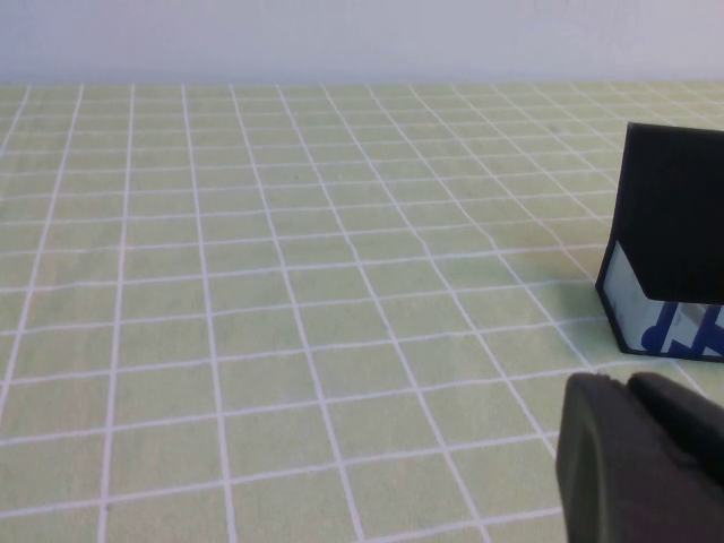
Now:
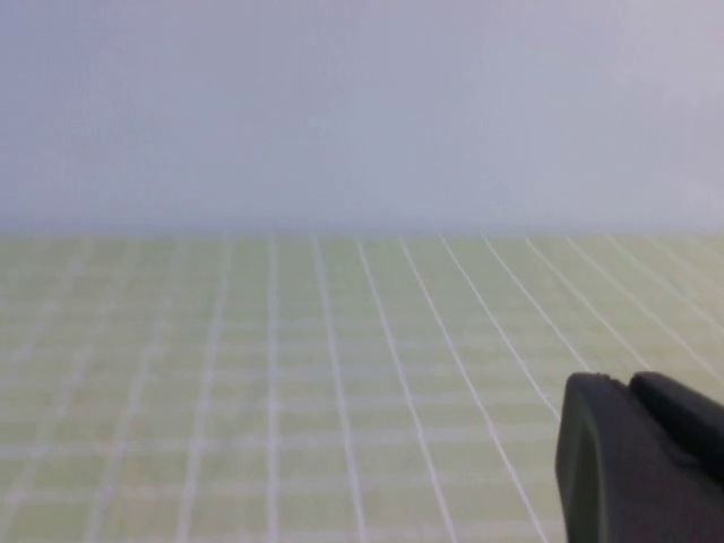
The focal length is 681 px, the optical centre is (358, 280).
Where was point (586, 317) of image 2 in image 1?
[463, 158]
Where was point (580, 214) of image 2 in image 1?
[465, 61]
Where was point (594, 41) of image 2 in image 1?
out of view
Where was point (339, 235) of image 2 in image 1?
[210, 83]
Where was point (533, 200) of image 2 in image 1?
[417, 45]
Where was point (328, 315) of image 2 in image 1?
[192, 160]
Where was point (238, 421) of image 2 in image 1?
[82, 265]
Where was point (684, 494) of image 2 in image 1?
on the gripper
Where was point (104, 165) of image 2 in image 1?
out of view
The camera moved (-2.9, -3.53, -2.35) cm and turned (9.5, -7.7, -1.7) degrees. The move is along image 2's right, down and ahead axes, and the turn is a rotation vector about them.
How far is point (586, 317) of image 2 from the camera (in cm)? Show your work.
Match in image 1: (463, 158)
Lens distortion: small
Corrected for the turn = (463, 158) rotated by (-9.5, 7.7, 1.7) degrees = (559, 275)
Disparity in y = 275 - 317 = -42 px
Pixels from centre = 275 - 280 = -5 px
Depth = (focal length · move down - pixels from centre · move ahead) / disparity = (681 · (-3.53) - (-5) · (-2.35)) / (-42) = (-2403.93 - 11.75) / (-42) = -2415.68 / (-42) = 57.5 cm
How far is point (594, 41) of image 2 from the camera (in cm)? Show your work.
Match in image 1: out of view, so can't triangulate
Depth ≈ 71.7 cm
